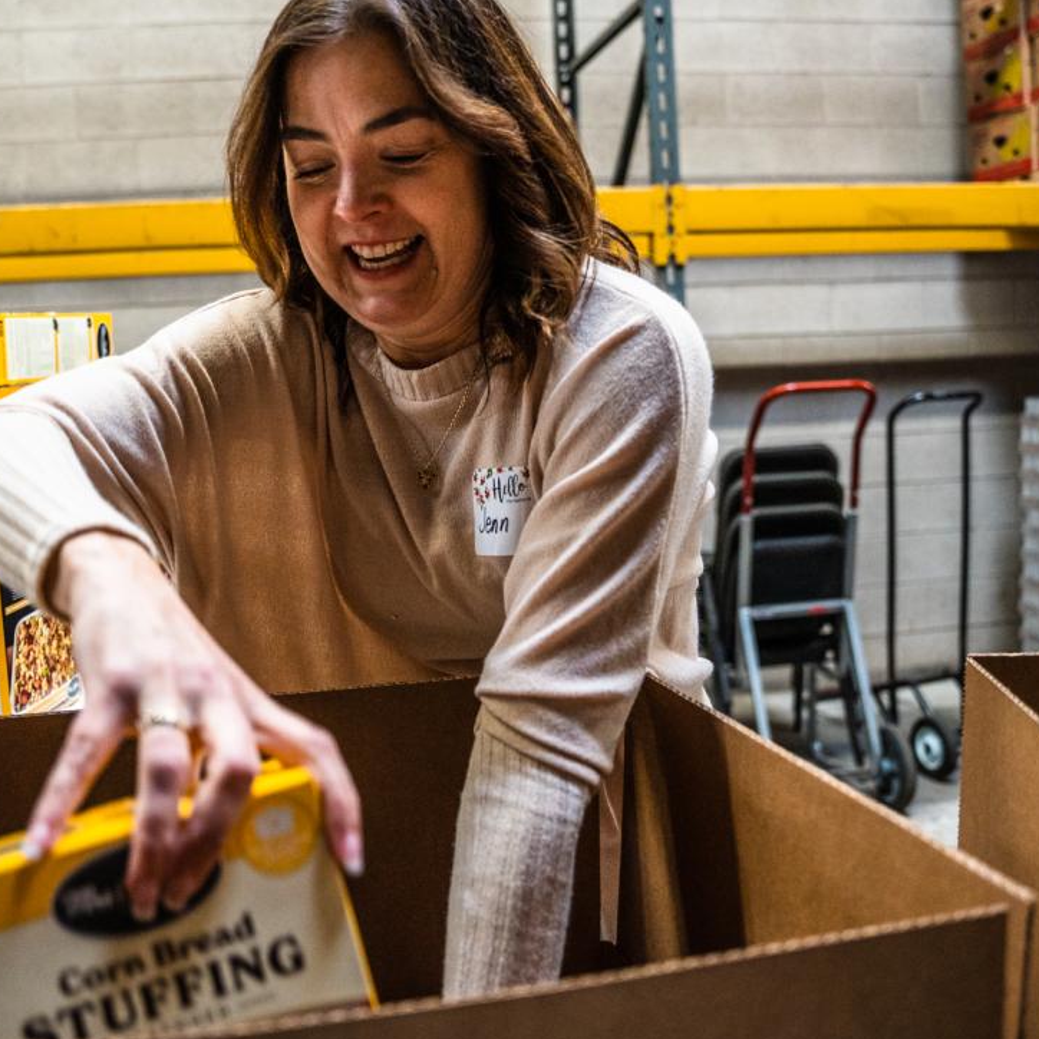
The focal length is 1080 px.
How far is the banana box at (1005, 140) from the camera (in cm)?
378.9
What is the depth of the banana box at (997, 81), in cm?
381.8
